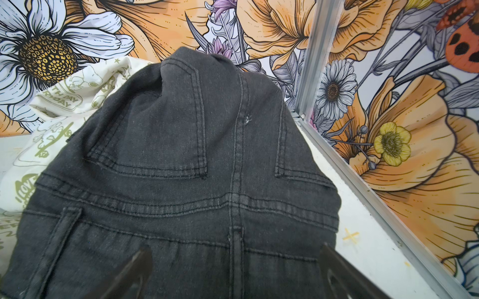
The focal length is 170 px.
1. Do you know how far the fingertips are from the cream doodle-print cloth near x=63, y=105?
0.364 m
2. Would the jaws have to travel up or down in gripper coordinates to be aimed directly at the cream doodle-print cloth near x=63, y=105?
up
